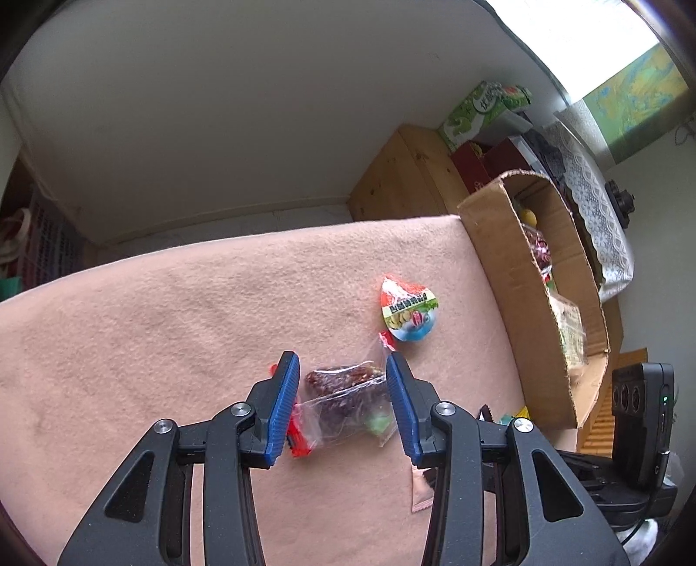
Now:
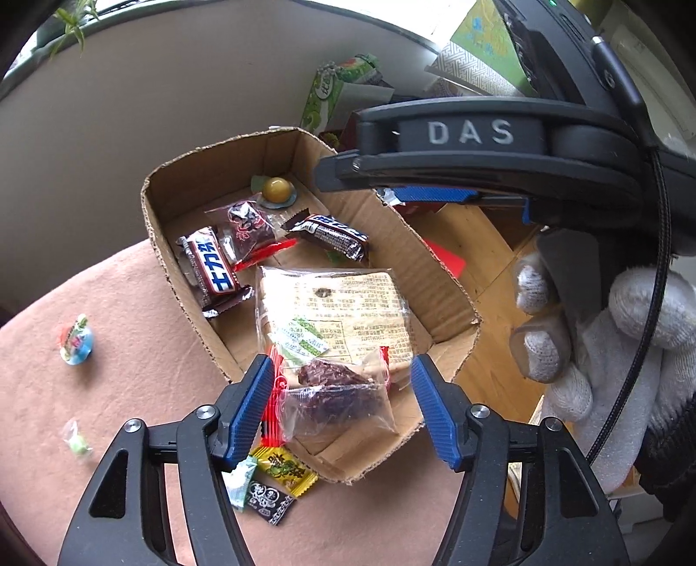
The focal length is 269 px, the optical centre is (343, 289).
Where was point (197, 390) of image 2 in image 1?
[495, 369]
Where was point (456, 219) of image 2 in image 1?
hidden
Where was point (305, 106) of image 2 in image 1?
[455, 108]
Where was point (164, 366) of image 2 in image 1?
[478, 347]
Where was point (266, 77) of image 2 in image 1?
[442, 72]
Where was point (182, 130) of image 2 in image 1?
[352, 86]
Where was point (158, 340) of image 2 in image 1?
[474, 323]
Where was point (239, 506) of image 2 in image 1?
hidden
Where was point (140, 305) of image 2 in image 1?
[458, 286]
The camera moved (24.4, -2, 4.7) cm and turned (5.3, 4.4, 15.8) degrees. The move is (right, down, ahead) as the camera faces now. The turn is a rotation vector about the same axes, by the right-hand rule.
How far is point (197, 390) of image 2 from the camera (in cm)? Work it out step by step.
Match in image 1: (495, 369)
Lens distortion: too large to triangulate
Estimated depth ≈ 16.4 cm
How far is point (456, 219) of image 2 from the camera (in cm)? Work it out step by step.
Match in image 1: hidden, so can't triangulate
Estimated depth ≈ 79.2 cm
